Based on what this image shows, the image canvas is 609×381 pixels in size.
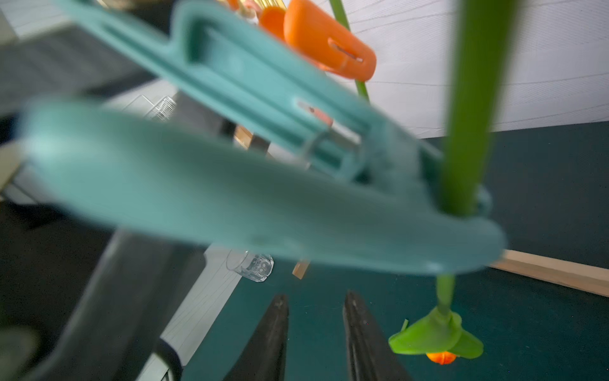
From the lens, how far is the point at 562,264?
0.229 m

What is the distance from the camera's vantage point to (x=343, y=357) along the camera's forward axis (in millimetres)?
63

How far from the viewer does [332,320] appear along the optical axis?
1.233ft

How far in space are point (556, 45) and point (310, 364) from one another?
1.928ft

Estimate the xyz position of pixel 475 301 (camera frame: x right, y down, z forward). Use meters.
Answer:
(0.217, 0.143, 0.282)

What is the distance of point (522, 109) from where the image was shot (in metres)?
0.384

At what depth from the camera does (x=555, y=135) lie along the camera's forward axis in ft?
1.160

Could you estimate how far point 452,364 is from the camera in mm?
259

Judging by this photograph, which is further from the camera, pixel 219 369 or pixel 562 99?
pixel 219 369

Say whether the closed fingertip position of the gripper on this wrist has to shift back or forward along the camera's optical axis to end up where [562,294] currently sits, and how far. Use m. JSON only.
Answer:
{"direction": "forward", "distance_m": 0.147}

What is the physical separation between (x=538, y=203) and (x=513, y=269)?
0.367 feet

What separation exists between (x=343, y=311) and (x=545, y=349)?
0.298 metres

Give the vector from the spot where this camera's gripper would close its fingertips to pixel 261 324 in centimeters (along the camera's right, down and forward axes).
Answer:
(-1.8, -0.4, -1.8)

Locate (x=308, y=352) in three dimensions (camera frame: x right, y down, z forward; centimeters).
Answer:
(-0.4, 26.8, 36.5)

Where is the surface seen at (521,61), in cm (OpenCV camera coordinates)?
(33.7, -18.5, 34.1)

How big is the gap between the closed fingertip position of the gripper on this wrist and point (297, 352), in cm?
36.1

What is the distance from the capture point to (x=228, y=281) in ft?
2.060

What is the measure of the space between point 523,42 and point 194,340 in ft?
2.981

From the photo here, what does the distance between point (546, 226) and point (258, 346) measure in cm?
40.0

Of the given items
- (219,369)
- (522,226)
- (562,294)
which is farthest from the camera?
(219,369)

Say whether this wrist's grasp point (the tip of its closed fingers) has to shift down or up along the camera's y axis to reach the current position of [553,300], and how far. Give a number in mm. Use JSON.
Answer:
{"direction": "down", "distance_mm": 73}

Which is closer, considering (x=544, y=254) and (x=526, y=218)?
(x=544, y=254)

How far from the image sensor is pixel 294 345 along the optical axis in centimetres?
38.9

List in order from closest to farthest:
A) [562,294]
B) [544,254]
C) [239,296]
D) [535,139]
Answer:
[562,294]
[544,254]
[535,139]
[239,296]

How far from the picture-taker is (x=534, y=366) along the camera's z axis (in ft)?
0.731

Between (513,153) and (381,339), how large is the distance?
0.467 metres
